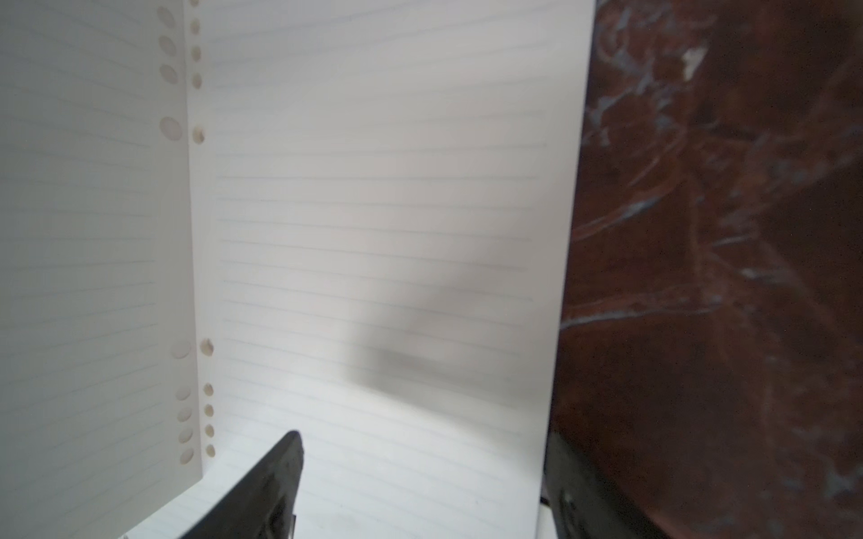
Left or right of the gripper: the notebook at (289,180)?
Left.
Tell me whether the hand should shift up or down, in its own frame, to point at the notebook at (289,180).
Up.
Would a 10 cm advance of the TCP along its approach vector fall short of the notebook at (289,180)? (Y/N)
N.
